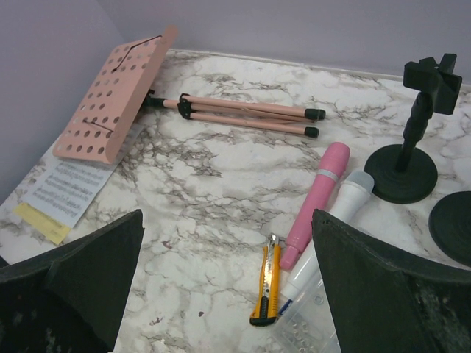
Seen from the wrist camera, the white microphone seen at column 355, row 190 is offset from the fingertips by 192 millimetres right.
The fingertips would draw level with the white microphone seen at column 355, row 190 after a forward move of 194 millimetres.
